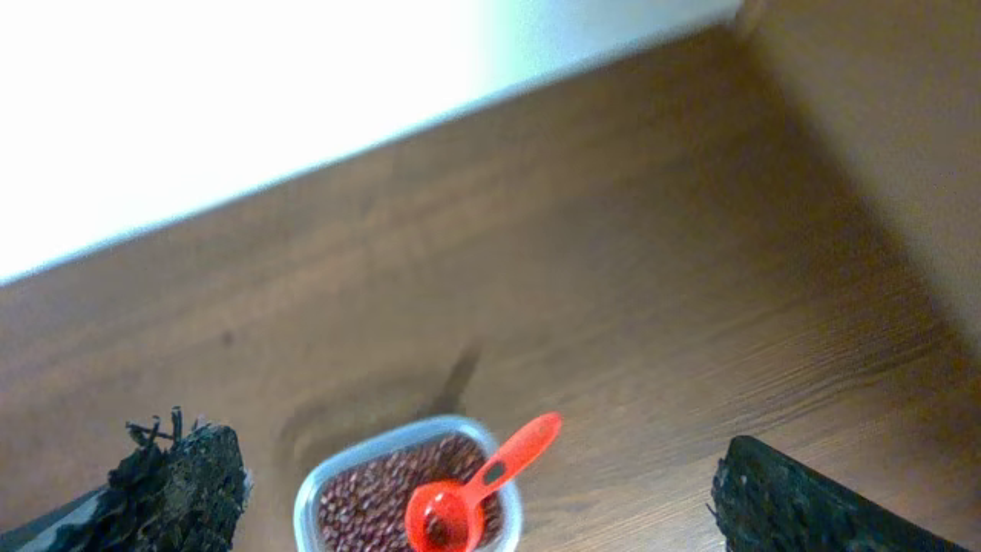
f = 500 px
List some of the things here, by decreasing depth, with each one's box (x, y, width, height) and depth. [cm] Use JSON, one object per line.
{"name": "red measuring spoon", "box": [405, 412, 158, 140], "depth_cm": 38.0}
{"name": "clear plastic container", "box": [294, 416, 229, 136], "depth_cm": 37.4}

